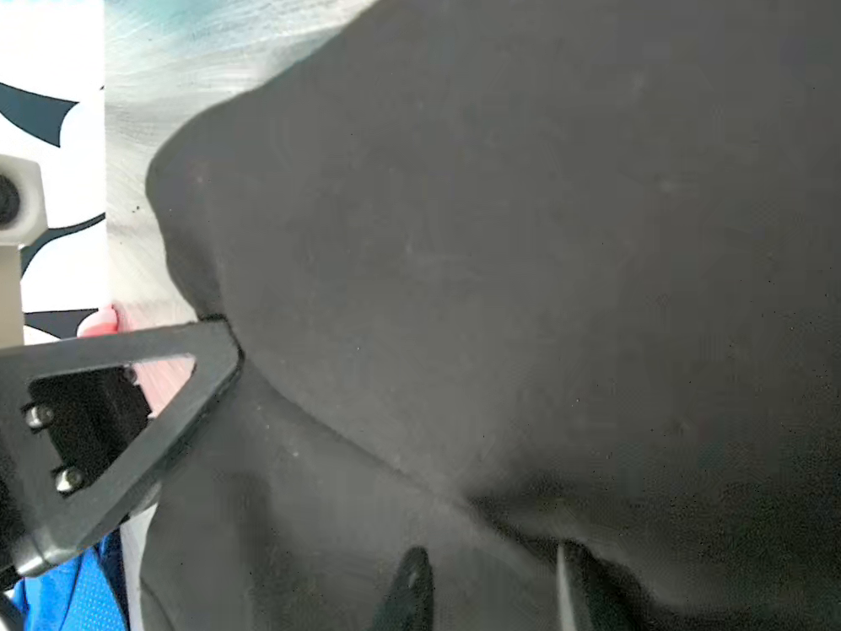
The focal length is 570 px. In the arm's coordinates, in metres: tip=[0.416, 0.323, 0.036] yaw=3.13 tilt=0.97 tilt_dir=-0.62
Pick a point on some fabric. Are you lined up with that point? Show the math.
Fabric: at (780, 240)
Spot straight below the gripper: (546, 550)
Offset right in the image ≈ 0.042 m
Offset up in the image ≈ 0.050 m
Image right, in the arm's axes = (cos(yaw), sin(yaw)) = (cos(3.13), sin(3.13)) = (-1.000, 0.012)
Image up, in the arm's axes = (-sin(yaw), cos(yaw)) = (-0.012, -1.000)
Move = offset right × image right + offset up × image up = 0.042 × (-1.000, 0.012) + 0.050 × (-0.012, -1.000) = (-0.043, -0.049) m
New position = tip + move = (0.416, 0.323) + (-0.043, -0.049) = (0.373, 0.274) m
Length of the move = √((-0.043)² + (-0.049)²) = 0.065 m
Lined up (within 0.02 m)? 0.065 ≥ 0.02, so no
